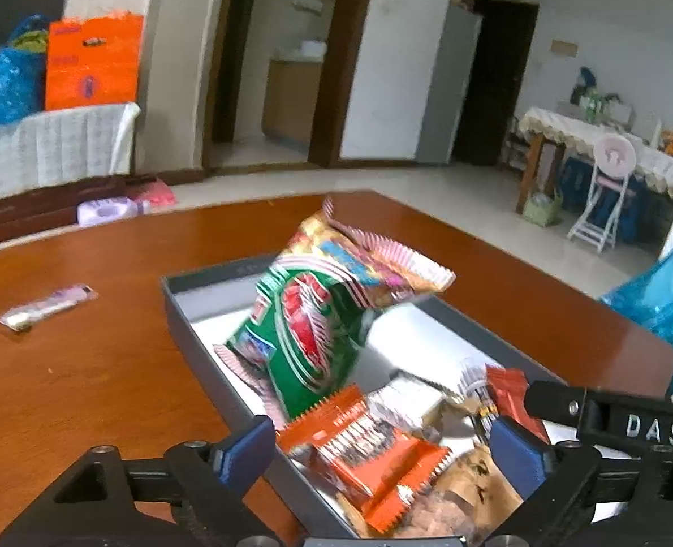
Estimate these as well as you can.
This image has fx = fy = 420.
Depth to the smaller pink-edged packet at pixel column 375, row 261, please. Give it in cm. Approx. 22.3 centimetres
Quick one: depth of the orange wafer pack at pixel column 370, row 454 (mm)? Approx. 178 millimetres
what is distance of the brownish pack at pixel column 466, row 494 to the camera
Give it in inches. Approx. 6.4 inches
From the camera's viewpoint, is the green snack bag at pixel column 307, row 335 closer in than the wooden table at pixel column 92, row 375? Yes
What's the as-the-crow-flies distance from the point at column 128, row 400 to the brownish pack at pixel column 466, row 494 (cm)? Approx. 20.1 centimetres
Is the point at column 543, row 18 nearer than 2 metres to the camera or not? No
